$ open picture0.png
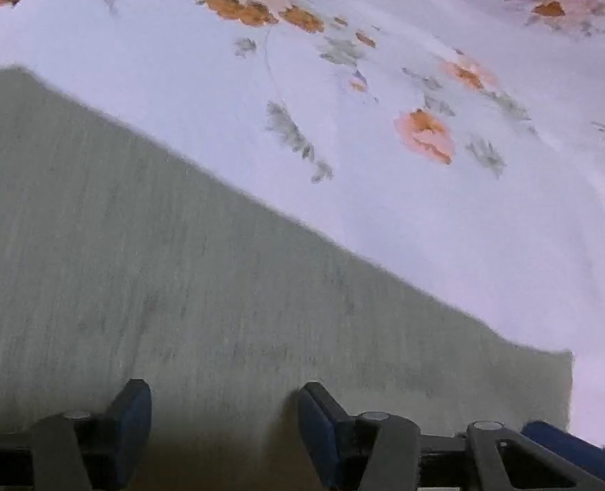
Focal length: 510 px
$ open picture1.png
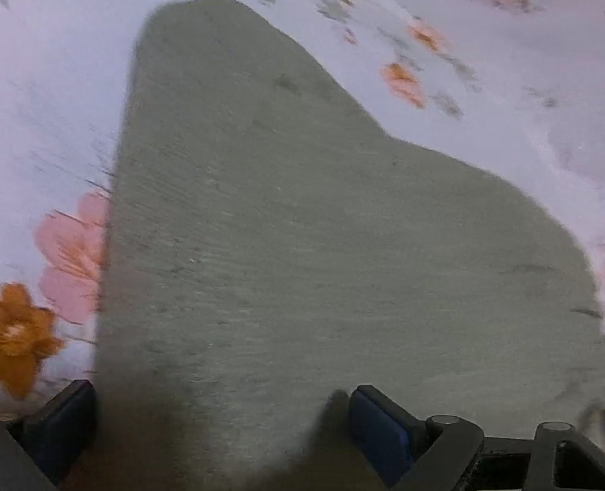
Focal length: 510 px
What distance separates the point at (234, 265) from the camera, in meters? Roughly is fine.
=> 0.17
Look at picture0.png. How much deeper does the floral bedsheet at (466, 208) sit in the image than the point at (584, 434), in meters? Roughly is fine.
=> 0.08
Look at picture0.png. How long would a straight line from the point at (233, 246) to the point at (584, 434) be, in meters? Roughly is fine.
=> 0.23
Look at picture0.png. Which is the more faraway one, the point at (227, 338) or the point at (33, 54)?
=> point at (33, 54)
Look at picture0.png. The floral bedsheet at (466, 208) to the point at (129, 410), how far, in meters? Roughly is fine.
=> 0.28
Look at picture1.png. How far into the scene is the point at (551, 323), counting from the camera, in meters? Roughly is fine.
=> 0.26
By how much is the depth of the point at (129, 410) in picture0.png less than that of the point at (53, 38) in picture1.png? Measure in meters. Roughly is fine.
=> 0.10
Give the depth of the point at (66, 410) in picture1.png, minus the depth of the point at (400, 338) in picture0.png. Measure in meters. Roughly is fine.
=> -0.11
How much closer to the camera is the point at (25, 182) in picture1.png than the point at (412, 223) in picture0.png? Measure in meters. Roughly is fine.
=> 0.14
